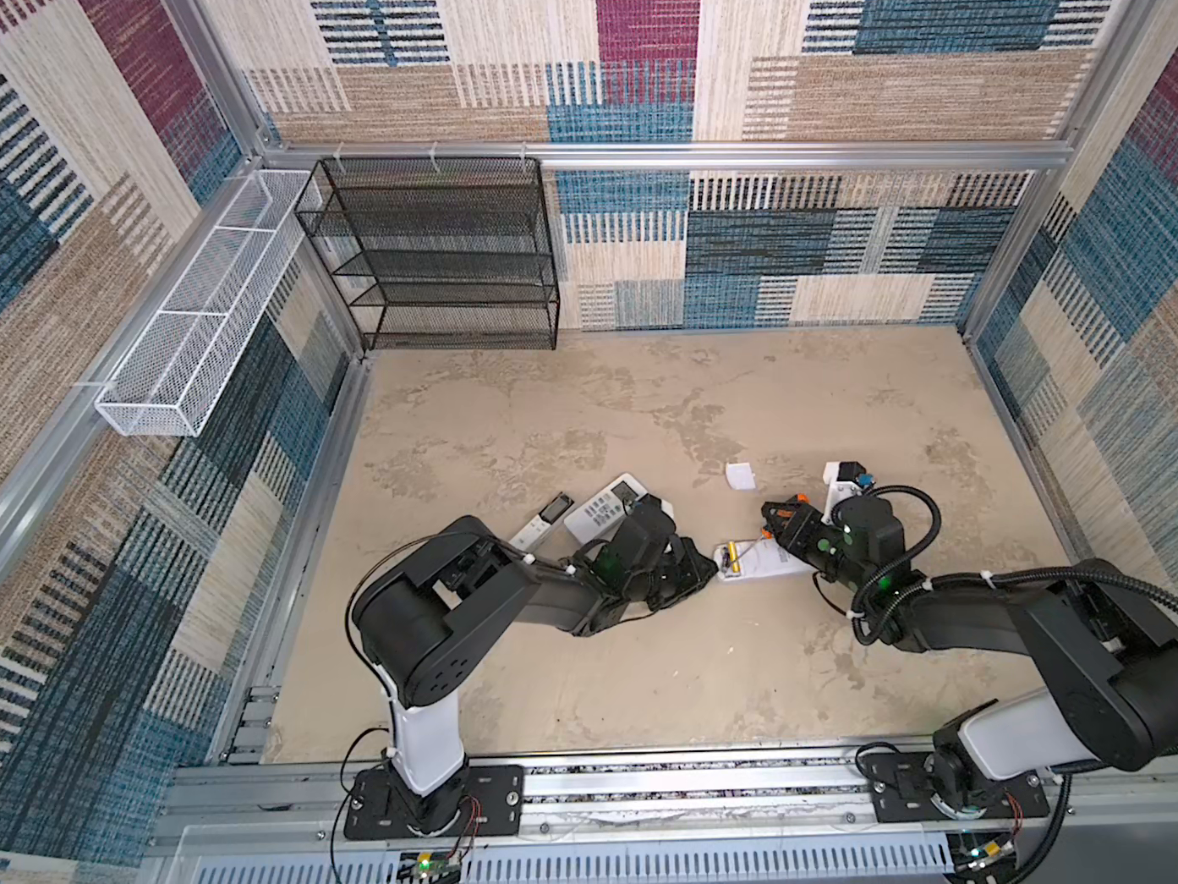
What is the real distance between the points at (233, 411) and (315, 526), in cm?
22.3
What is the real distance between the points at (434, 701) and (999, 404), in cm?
110.5
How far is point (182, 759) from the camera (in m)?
0.778
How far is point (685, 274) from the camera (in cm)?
119.0
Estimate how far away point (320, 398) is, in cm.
114.3
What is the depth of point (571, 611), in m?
0.646
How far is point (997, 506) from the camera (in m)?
1.005
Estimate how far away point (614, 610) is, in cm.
72.0
